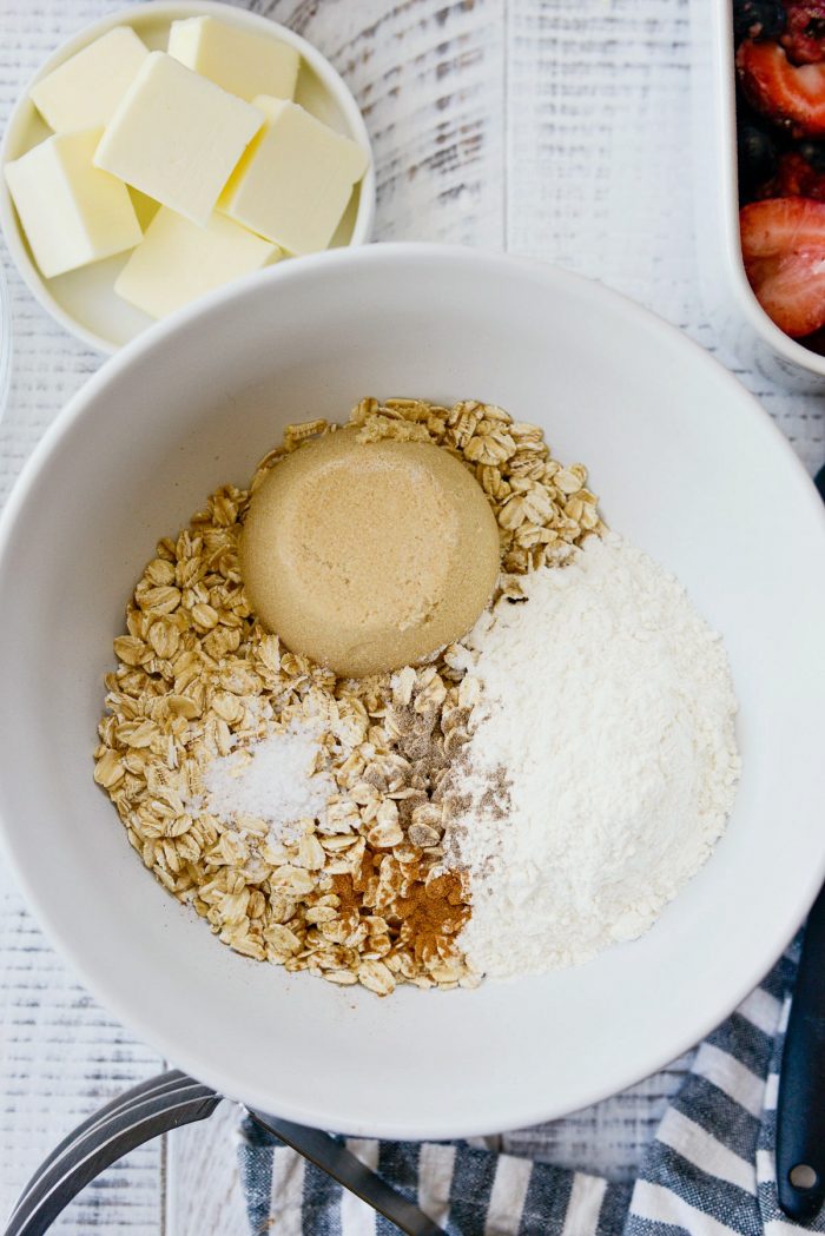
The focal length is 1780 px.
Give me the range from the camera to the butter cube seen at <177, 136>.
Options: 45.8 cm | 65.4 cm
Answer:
45.8 cm
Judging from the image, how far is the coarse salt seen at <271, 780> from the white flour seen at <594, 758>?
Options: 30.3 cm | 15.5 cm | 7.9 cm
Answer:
7.9 cm
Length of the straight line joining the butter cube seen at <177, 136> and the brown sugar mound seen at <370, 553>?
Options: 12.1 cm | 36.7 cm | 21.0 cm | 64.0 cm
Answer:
12.1 cm
